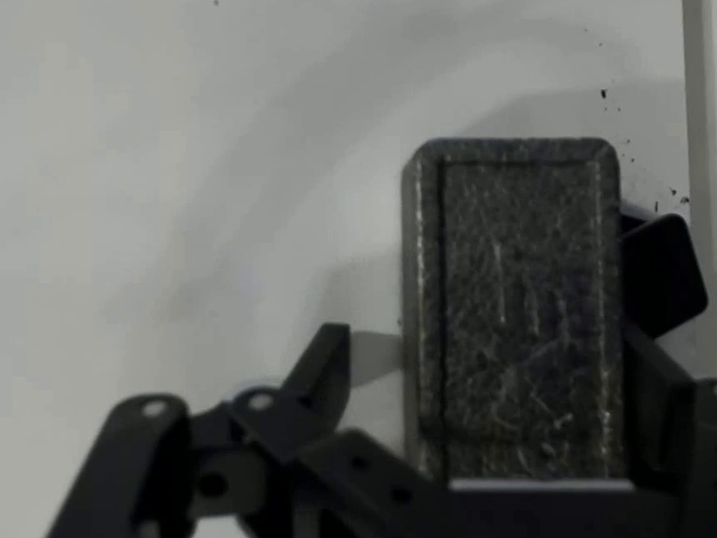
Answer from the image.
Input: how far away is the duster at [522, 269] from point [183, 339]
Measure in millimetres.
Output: 85
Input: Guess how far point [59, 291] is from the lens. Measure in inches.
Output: 5.5
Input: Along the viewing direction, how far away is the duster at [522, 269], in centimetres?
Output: 15.2
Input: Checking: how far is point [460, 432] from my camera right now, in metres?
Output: 0.147
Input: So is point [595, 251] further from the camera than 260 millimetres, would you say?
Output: No.
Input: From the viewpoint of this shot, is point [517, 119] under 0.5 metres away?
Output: Yes.
